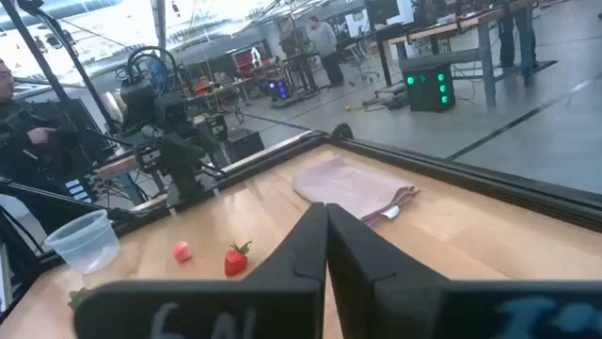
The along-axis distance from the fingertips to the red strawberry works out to 24.6cm.
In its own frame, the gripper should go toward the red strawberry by 9.8cm left and 21.1cm down.
